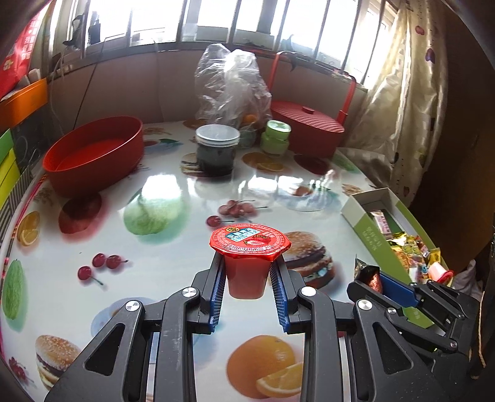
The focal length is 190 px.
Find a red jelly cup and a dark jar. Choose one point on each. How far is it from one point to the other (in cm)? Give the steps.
Red jelly cup: pixel (249, 256), depth ~ 9.7 cm
Dark jar: pixel (217, 148), depth ~ 27.8 cm
Difference across the image ~ 12.4 cm
Depth difference = 27.8 - 9.7 = 18.1 cm
Straight-line distance = sqrt(difference across the image**2 + depth difference**2) = sqrt(12.4**2 + 18.1**2) = 21.9 cm
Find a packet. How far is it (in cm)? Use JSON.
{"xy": [370, 275], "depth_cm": 12.9}
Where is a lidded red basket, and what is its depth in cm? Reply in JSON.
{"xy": [309, 126], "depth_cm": 36.3}
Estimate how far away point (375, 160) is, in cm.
56.3
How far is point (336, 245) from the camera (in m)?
0.24
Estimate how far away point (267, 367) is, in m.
0.12
